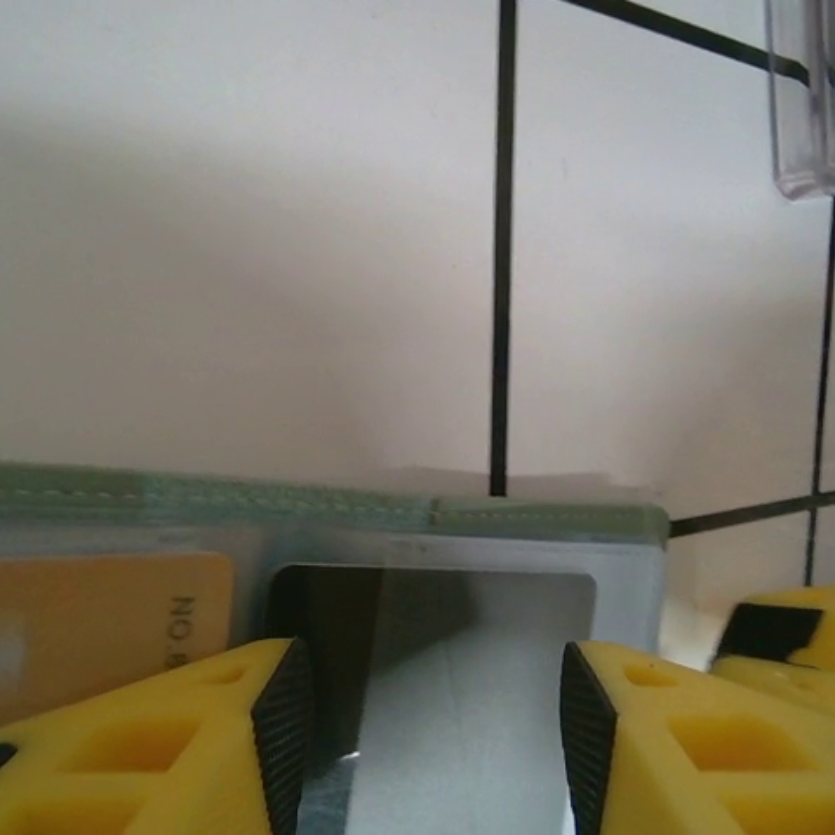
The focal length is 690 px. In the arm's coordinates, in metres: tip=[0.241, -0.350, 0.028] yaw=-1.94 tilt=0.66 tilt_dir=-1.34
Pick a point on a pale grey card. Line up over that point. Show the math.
Pale grey card: at (465, 661)
Where the gripper would land: (399, 645)
Gap right in the picture ≈ 0.012 m
Gap up in the picture ≈ -0.006 m
Picture right, in the arm's axes = (cos(yaw), sin(yaw)) = (cos(-1.94), sin(-1.94)) = (-0.361, -0.933)
Picture up, in the arm's axes = (-sin(yaw), cos(yaw)) = (0.933, -0.361)
Move = gap right · picture right + gap up · picture up = 0.012 · (-0.361, -0.933) + (-0.006) · (0.933, -0.361) = (-0.010, -0.009) m
Target = tip + move = (0.241, -0.350) + (-0.010, -0.009) = (0.231, -0.359) m
Distance to move = √((-0.010)² + (-0.009)²) = 0.013 m
Lined up to begin with (within 0.02 m)? 0.013 < 0.02, so yes
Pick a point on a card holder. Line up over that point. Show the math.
Card holder: at (221, 505)
Where the gripper would land: (399, 645)
Gap right in the picture ≈ -0.023 m
Gap up in the picture ≈ 0.022 m
Picture right, in the arm's axes = (cos(yaw), sin(yaw)) = (cos(-1.94), sin(-1.94)) = (-0.361, -0.933)
Picture up, in the arm's axes = (-sin(yaw), cos(yaw)) = (0.933, -0.361)
Move = gap right · picture right + gap up · picture up = -0.023 · (-0.361, -0.933) + 0.022 · (0.933, -0.361) = (0.029, 0.014) m
Target = tip + move = (0.241, -0.350) + (0.029, 0.014) = (0.270, -0.336) m
Distance to move = √(0.029² + 0.014²) = 0.032 m
Lined up to begin with (within 0.02 m)? 0.032 ≥ 0.02, so no
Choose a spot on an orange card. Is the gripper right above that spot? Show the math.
Orange card: at (30, 644)
Where the gripper would land: (399, 645)
Gap right in the picture ≈ -0.047 m
Gap up in the picture ≈ 0.011 m
Picture right, in the arm's axes = (cos(yaw), sin(yaw)) = (cos(-1.94), sin(-1.94)) = (-0.361, -0.933)
Picture up, in the arm's axes = (-sin(yaw), cos(yaw)) = (0.933, -0.361)
Move = gap right · picture right + gap up · picture up = -0.047 · (-0.361, -0.933) + 0.011 · (0.933, -0.361) = (0.027, 0.040) m
Target = tip + move = (0.241, -0.350) + (0.027, 0.040) = (0.268, -0.310) m
Distance to move = √(0.027² + 0.040²) = 0.048 m
Lined up (within 0.02 m)? 0.048 ≥ 0.02, so no
